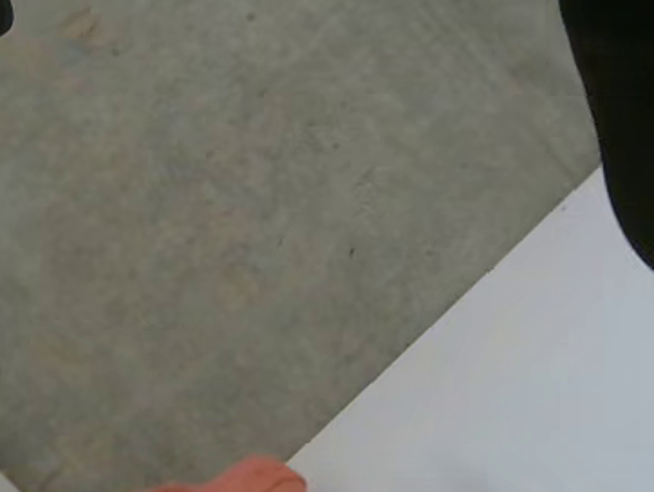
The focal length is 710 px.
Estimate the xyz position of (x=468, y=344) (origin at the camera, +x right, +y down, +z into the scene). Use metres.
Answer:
(0.112, 0.077, 0.588)

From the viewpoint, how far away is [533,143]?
67.4 cm

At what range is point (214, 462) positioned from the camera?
0.65 metres

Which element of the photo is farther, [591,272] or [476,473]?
[591,272]

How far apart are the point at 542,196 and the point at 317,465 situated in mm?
319

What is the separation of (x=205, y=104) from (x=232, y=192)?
3.24 inches

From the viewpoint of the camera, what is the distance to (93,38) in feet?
1.94

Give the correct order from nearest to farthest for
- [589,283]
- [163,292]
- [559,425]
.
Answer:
[559,425]
[589,283]
[163,292]

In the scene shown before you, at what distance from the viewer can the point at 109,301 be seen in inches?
24.35

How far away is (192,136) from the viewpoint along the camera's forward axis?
2.023 feet

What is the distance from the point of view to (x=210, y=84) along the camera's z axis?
0.61 m

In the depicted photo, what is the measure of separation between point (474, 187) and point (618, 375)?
28.0 centimetres

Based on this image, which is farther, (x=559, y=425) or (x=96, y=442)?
(x=96, y=442)

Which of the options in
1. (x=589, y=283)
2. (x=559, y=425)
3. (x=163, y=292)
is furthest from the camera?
(x=163, y=292)

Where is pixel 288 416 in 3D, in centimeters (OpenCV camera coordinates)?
(-3.7, 15.4, 65.8)

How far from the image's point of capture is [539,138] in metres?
0.68

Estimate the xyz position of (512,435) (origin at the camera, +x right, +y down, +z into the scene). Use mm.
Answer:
(109, 112, 444)

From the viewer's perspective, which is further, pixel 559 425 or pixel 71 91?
pixel 71 91

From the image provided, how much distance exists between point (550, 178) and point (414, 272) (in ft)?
0.51

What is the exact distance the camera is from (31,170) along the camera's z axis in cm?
59.4

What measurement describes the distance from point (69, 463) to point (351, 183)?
35.5cm

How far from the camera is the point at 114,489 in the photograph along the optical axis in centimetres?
63.7

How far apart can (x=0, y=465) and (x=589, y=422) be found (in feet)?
1.60
